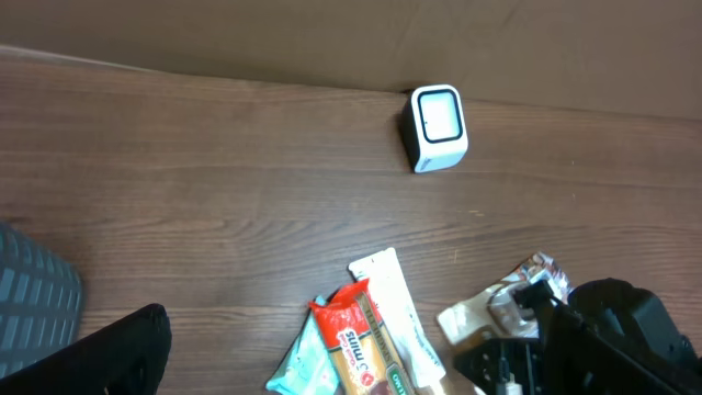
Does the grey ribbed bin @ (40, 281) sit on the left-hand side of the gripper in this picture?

yes

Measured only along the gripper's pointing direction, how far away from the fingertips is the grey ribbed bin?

8.2 inches

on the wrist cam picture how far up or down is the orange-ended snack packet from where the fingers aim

down 12.1 inches

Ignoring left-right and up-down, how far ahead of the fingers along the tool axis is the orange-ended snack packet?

9.7 inches

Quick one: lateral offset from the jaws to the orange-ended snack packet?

right 0.6 inches

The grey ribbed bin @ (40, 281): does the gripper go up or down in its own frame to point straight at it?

down

